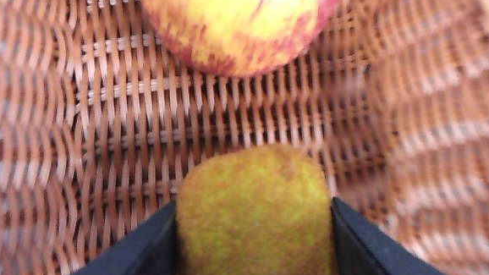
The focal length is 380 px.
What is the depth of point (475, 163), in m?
0.131
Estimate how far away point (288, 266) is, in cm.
10.1
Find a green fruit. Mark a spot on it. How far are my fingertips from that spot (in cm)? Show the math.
Where the fingertips would meet: pixel (259, 210), depth ≈ 12.3 cm
Green fruit: pixel (258, 259), depth ≈ 10.0 cm
Forward = object depth - fingertip depth = 10.0 - 12.3 = -2.3 cm
Right of the fingertips ≈ 0.0 cm
Down from the fingertips ≈ 0.7 cm
Straight-line distance = √(forward² + right² + down²) = √((-2.3)² + 0.0² + 0.7²) = 2.4 cm
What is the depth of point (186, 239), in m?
0.102
